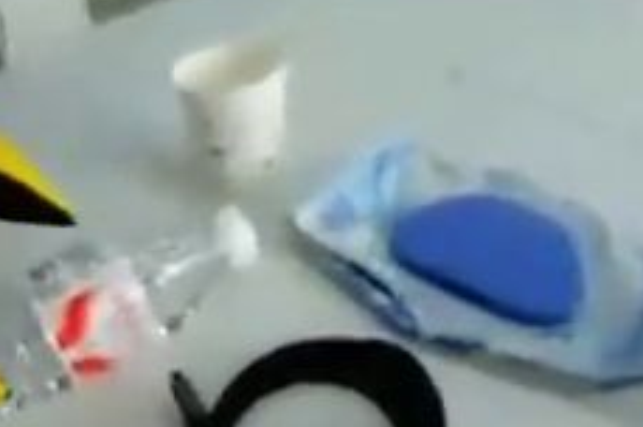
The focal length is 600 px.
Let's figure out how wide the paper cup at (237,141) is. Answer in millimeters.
Approximately 61 millimeters
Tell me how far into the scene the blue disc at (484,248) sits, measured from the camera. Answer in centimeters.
Approximately 30.2 centimeters
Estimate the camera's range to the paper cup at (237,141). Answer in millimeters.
Approximately 356 millimeters
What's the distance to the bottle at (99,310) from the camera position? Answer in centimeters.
Approximately 25.4 centimeters
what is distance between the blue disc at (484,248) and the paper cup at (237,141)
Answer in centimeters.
Approximately 15.7 centimeters
